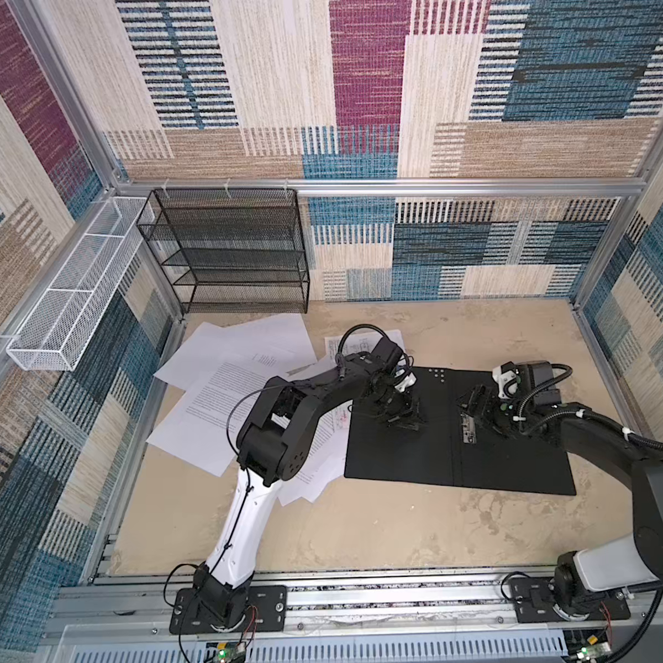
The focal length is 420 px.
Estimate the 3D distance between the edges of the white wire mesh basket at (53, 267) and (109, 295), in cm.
12.0
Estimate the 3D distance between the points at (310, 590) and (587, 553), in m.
0.48
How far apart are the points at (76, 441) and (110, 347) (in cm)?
22.1
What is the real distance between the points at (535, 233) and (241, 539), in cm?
99.0
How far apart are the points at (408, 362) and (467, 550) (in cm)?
38.3
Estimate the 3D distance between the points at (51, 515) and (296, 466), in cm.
51.4
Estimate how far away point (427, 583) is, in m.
0.79
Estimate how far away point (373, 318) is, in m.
1.21
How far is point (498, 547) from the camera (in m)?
0.81
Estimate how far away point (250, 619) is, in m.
0.73
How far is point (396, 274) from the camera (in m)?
1.21
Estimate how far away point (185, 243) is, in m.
1.11
